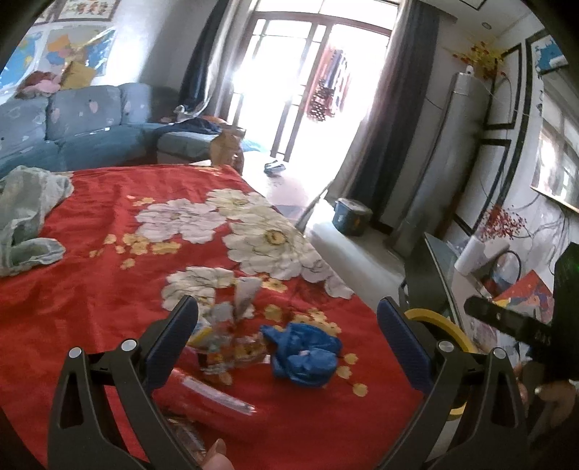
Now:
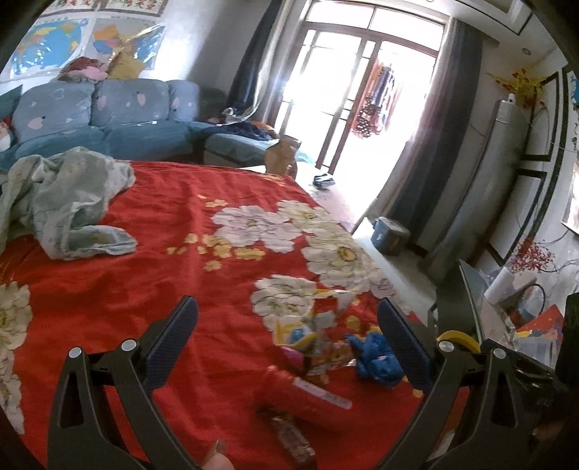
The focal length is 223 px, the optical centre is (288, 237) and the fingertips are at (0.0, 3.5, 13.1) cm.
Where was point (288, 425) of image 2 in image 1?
[185, 428]
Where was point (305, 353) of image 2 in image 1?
[200, 350]
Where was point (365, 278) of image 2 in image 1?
[295, 261]
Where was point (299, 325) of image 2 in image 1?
[200, 319]
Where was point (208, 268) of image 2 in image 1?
[123, 266]
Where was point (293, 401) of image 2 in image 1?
[184, 402]
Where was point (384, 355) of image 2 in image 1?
[306, 349]
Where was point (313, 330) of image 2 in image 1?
[210, 324]
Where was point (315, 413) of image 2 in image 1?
[208, 417]
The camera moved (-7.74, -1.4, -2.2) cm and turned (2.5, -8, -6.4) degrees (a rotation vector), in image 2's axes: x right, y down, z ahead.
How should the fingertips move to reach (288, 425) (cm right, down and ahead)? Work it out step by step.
Match in image 1: (185, 428)
Lens distortion: too large to triangulate
Depth by eye ≈ 13.3 cm
Right of the camera ≈ 0.0 cm
Down from the camera ≈ 15.3 cm
Offset = (right, down, depth) - fingertips = (0.0, 15.3, 13.3) - (0.0, 3.5, 13.1) = (0.0, 11.8, 0.2) cm
Would closing now pinch that exact spot? no
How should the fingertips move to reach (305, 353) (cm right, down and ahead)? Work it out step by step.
Match in image 1: (200, 350)
Lens distortion: too large to triangulate
Depth by eye ≈ 18.6 cm
Right of the camera ≈ 1.6 cm
Down from the camera ≈ 10.8 cm
Offset = (right, down, depth) - fingertips = (1.6, 10.8, 18.6) - (0.0, 3.5, 13.1) = (1.6, 7.3, 5.5) cm
Would closing now pinch that exact spot? no
